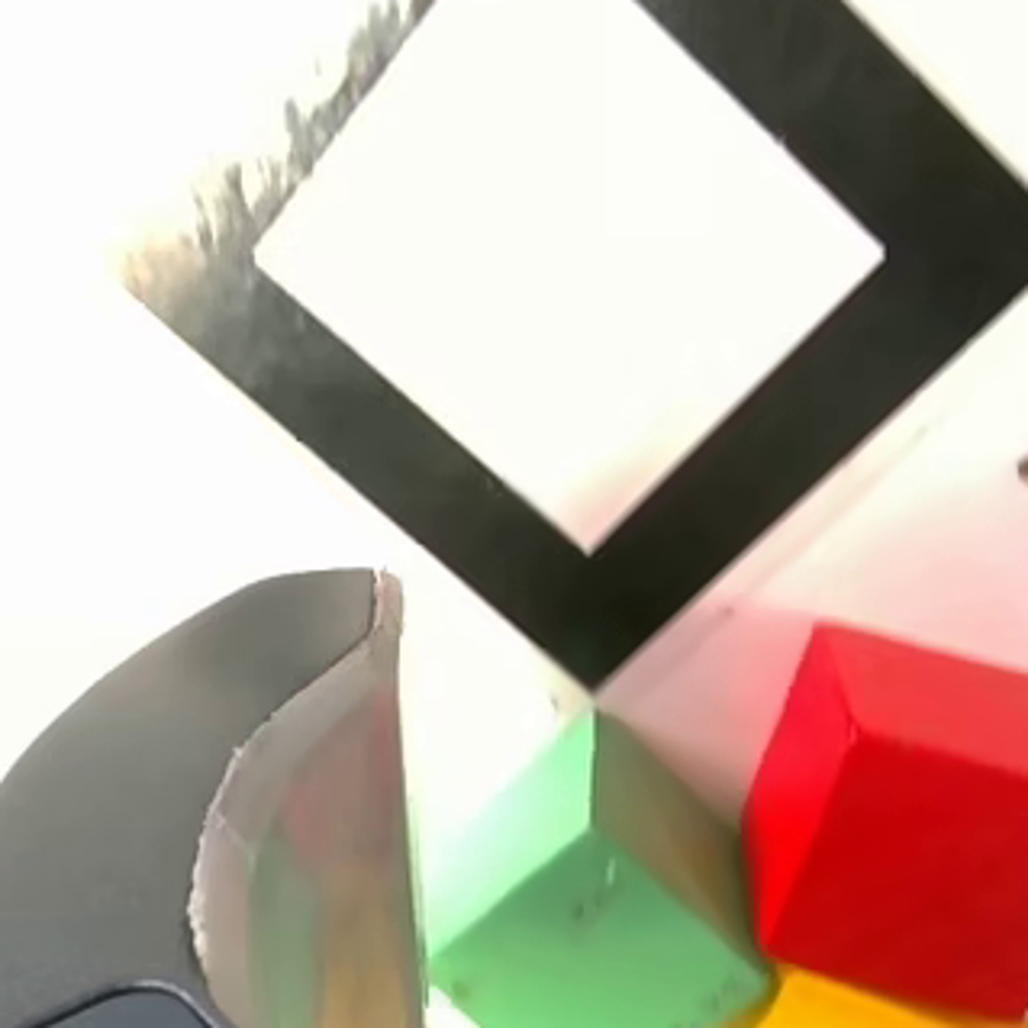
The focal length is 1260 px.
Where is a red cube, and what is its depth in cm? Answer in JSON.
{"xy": [939, 813], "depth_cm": 17.1}
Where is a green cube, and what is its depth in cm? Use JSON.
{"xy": [588, 932], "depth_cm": 18.9}
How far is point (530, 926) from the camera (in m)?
0.191
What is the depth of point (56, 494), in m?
0.217
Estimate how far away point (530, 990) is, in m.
0.196
